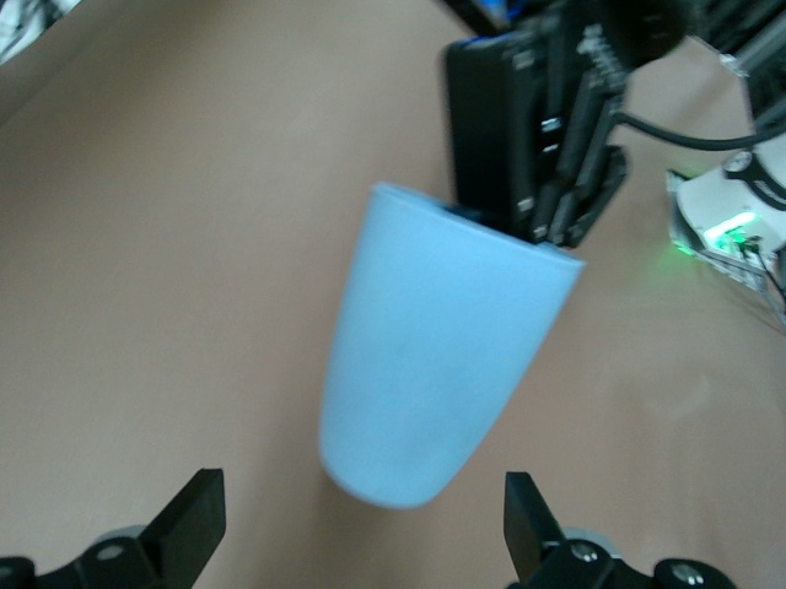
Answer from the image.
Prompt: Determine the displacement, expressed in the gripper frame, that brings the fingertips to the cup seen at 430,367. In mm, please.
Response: I'd say 26 mm to the right, 24 mm up and 68 mm forward.

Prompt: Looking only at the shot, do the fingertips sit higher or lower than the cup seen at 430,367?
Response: The fingertips are lower in the shot.

